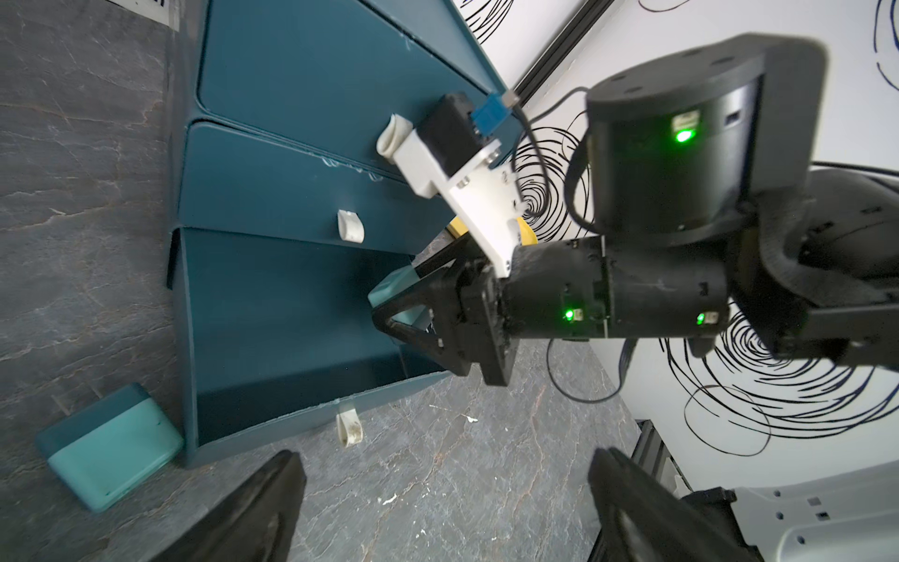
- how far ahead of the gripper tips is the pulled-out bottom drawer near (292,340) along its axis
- 16 cm
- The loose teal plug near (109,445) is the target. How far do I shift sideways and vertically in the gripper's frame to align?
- left by 17 cm, down by 5 cm
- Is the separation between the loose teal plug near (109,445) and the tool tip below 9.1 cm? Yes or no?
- no
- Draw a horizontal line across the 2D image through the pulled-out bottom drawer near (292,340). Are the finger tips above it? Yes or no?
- no
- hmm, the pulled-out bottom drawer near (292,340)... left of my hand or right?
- left
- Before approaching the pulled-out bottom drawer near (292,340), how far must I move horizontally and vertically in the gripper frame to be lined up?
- left by 13 cm, down by 7 cm
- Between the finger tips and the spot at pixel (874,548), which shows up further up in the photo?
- the finger tips
